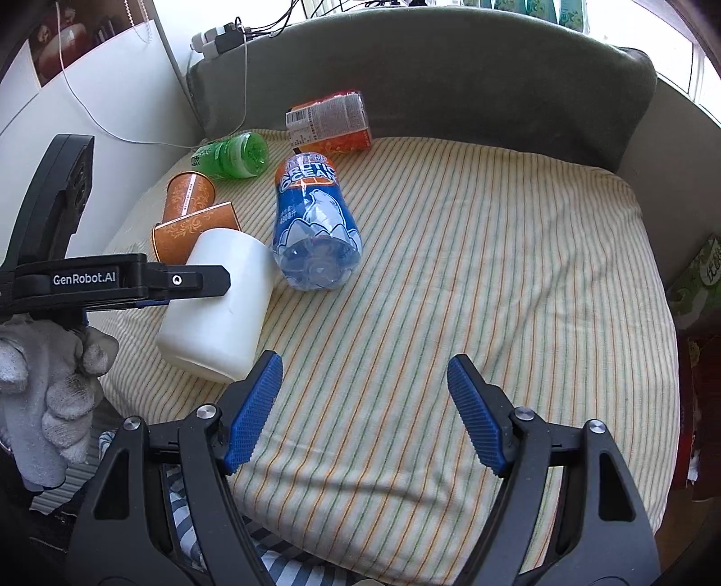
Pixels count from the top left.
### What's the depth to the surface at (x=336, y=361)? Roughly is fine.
0.18 metres or so.

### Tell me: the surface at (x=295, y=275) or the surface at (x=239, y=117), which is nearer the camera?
The surface at (x=295, y=275) is closer.

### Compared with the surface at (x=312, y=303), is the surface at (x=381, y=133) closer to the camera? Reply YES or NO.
NO

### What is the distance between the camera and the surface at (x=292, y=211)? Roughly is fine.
Estimated at 0.19 metres.

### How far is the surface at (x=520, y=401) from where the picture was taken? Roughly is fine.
Around 0.14 metres.

